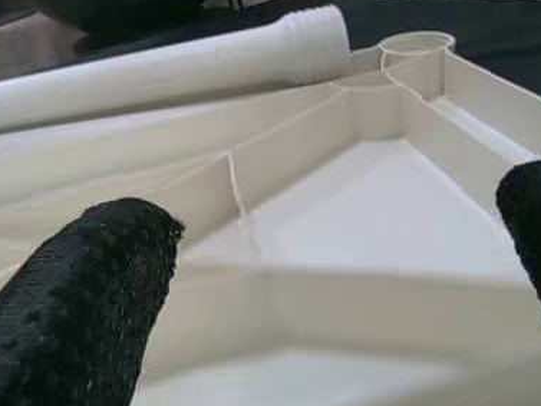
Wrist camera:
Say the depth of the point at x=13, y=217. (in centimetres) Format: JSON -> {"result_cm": 26.6}
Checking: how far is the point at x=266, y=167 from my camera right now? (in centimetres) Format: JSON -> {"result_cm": 28.8}
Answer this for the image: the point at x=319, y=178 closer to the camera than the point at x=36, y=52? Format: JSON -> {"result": true}
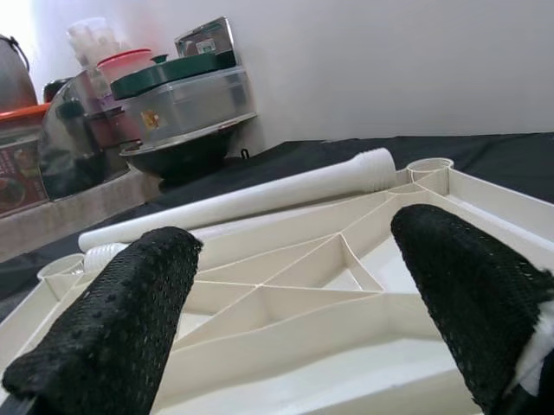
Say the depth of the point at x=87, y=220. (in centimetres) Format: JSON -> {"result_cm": 104.2}
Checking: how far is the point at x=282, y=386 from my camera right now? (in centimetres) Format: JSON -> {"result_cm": 19.5}
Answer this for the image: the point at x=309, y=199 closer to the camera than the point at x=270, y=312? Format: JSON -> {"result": false}
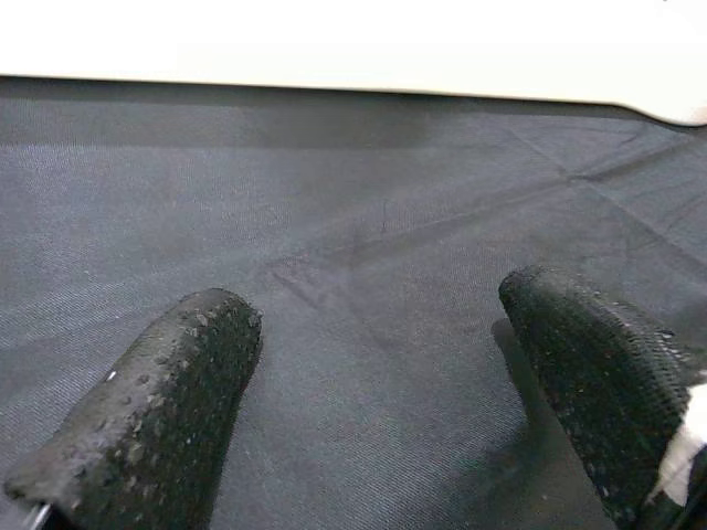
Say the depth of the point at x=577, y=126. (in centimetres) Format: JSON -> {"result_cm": 21.3}
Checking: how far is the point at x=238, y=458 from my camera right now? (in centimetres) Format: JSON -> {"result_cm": 8.5}
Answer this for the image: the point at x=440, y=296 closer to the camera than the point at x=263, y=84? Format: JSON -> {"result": true}
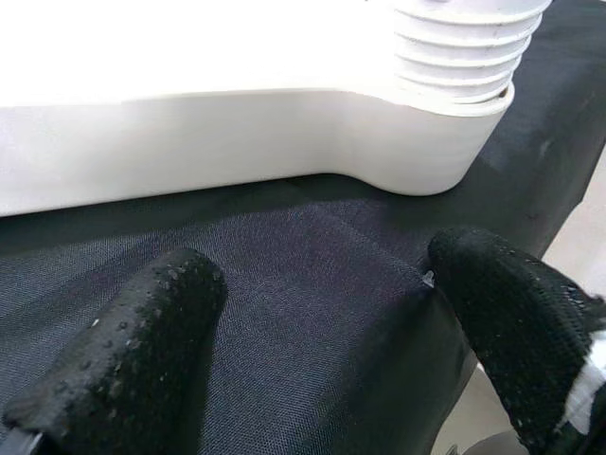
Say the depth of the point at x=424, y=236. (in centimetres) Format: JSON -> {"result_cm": 12.7}
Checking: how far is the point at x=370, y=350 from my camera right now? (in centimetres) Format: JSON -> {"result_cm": 9.8}
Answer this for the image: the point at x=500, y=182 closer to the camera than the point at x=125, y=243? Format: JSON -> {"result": false}
